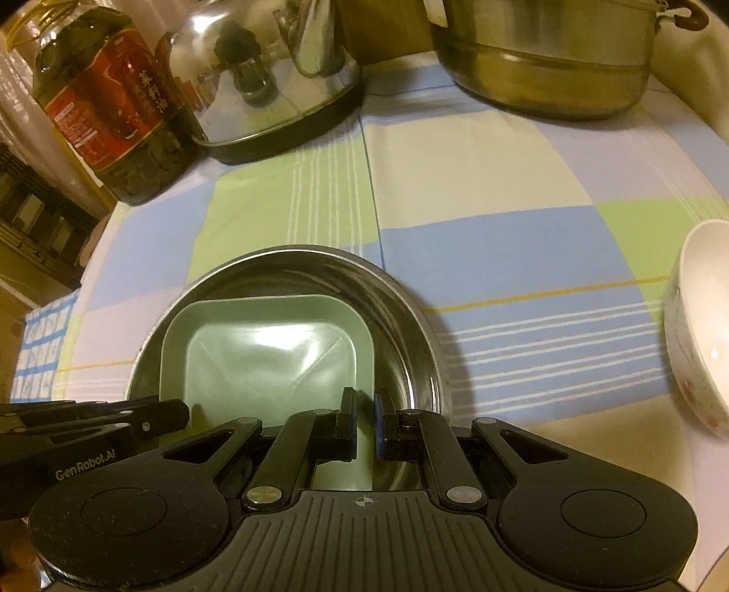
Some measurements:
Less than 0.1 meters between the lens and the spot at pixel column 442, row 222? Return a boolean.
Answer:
false
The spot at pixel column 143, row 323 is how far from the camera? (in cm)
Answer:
27
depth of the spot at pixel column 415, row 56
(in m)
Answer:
0.39
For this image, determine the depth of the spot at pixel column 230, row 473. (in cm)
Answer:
7
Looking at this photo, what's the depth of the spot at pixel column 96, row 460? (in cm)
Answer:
10
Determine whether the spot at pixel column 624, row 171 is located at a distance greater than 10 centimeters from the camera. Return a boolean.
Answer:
true
